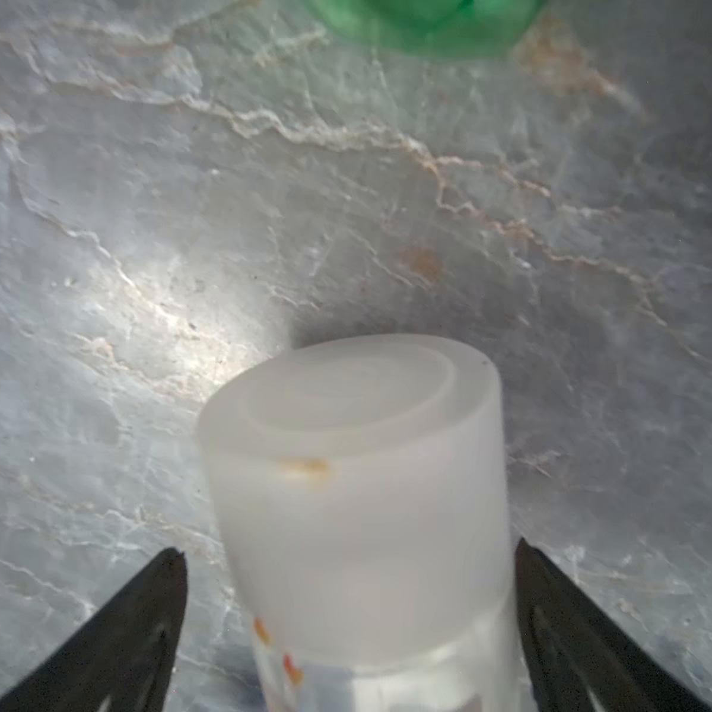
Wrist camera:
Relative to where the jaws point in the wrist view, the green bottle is 10.6 cm up.
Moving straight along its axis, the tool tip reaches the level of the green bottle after 4.2 cm.
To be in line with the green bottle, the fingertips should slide 2.1 cm to the right.
